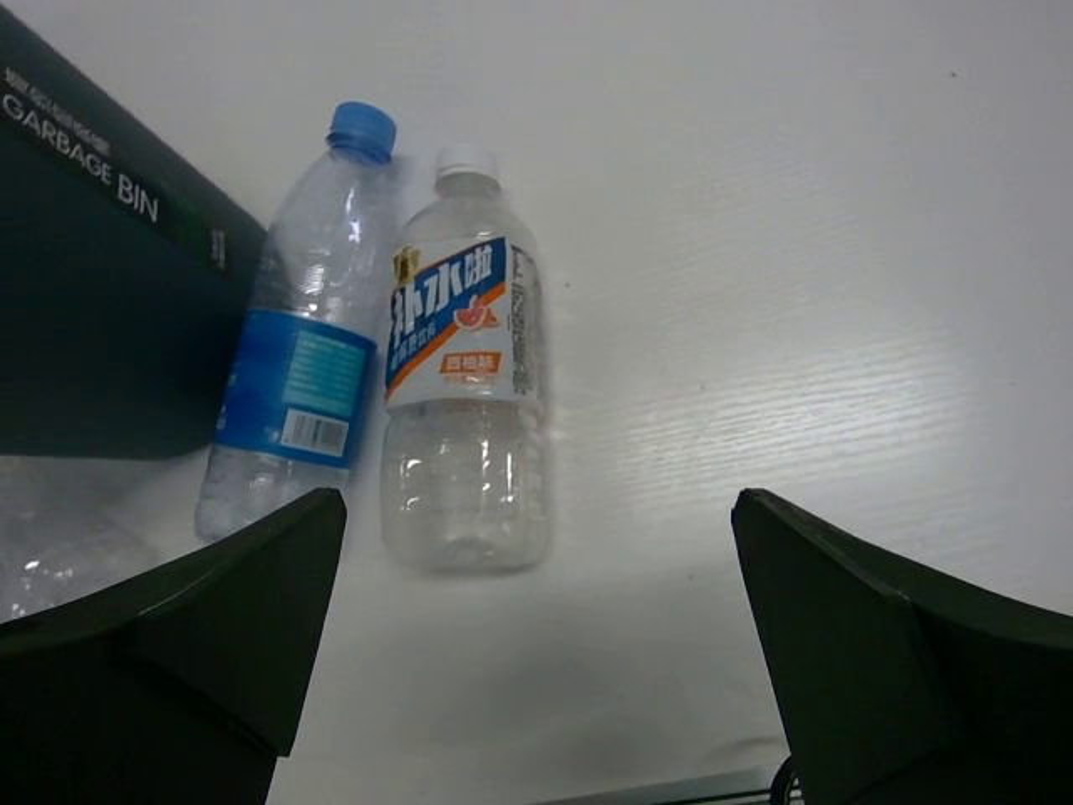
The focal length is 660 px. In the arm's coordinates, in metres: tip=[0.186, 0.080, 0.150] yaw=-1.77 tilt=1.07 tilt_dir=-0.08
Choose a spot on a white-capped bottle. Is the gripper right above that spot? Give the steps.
White-capped bottle: at (463, 457)
Where the gripper would land: (616, 524)
Offset right in the image ≈ -0.056 m
Offset up in the image ≈ 0.026 m
Image right, in the arm's axes = (cos(yaw), sin(yaw)) = (cos(-1.77), sin(-1.77)) = (-0.198, -0.980)
Image up, in the arm's axes = (-sin(yaw), cos(yaw)) = (0.980, -0.198)
Move = offset right · image right + offset up · image up = -0.056 · (-0.198, -0.980) + 0.026 · (0.980, -0.198) = (0.037, 0.050) m
Goal = tip + move = (0.186, 0.080) + (0.037, 0.050) = (0.223, 0.130) m
Distance to move = √(0.037² + 0.050²) = 0.062 m
Lined up (within 0.02 m)? 0.062 ≥ 0.02, so no
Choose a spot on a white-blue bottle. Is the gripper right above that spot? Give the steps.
White-blue bottle: at (289, 428)
Where the gripper would land: (616, 524)
Offset right in the image ≈ -0.135 m
Offset up in the image ≈ 0.042 m
Image right, in the arm's axes = (cos(yaw), sin(yaw)) = (cos(-1.77), sin(-1.77)) = (-0.198, -0.980)
Image up, in the arm's axes = (-sin(yaw), cos(yaw)) = (0.980, -0.198)
Move = offset right · image right + offset up · image up = -0.135 · (-0.198, -0.980) + 0.042 · (0.980, -0.198) = (0.068, 0.124) m
Goal = tip + move = (0.186, 0.080) + (0.068, 0.124) = (0.254, 0.204) m
Distance to move = √(0.068² + 0.124²) = 0.141 m
Lined up (within 0.02 m)? 0.141 ≥ 0.02, so no
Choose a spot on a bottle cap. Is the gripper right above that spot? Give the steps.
Bottle cap: at (362, 133)
Where the gripper would land: (616, 524)
Offset right in the image ≈ -0.114 m
Offset up in the image ≈ 0.190 m
Image right, in the arm's axes = (cos(yaw), sin(yaw)) = (cos(-1.77), sin(-1.77)) = (-0.198, -0.980)
Image up, in the arm's axes = (-sin(yaw), cos(yaw)) = (0.980, -0.198)
Move = offset right · image right + offset up · image up = -0.114 · (-0.198, -0.980) + 0.190 · (0.980, -0.198) = (0.209, 0.074) m
Goal = tip + move = (0.186, 0.080) + (0.209, 0.074) = (0.395, 0.154) m
Distance to move = √(0.209² + 0.074²) = 0.222 m
Lined up (within 0.02 m)? 0.222 ≥ 0.02, so no
